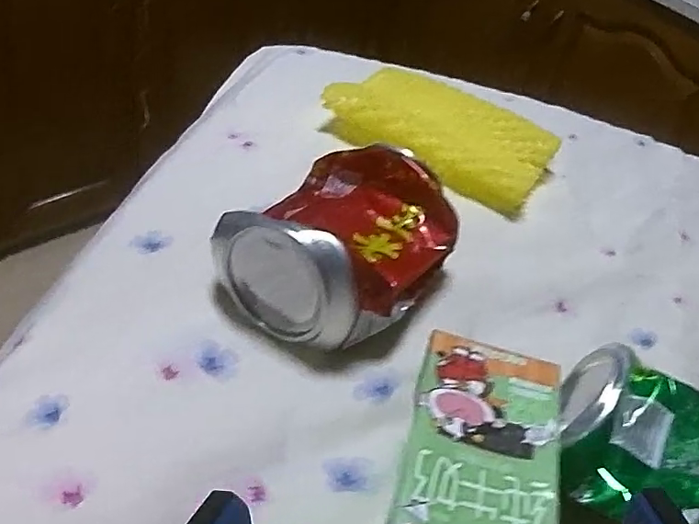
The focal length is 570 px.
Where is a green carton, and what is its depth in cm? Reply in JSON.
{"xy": [474, 475], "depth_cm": 16.1}
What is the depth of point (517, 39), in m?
1.101
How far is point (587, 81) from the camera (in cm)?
103.3
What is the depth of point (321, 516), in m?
0.173
